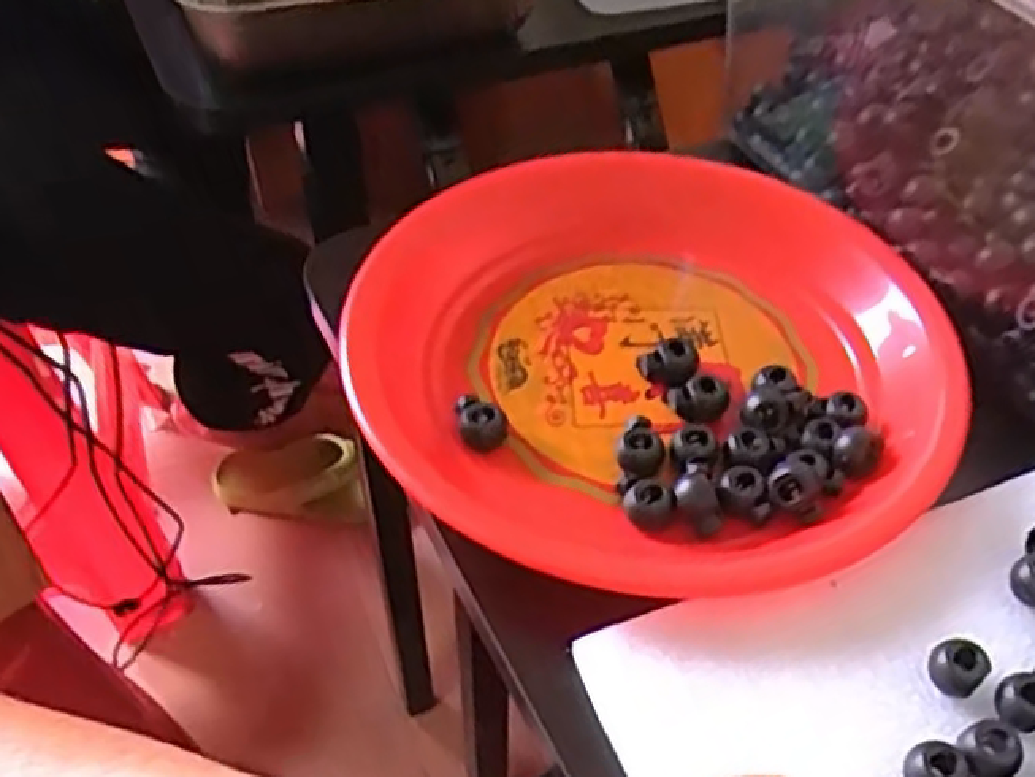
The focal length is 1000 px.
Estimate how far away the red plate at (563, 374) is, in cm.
38.5
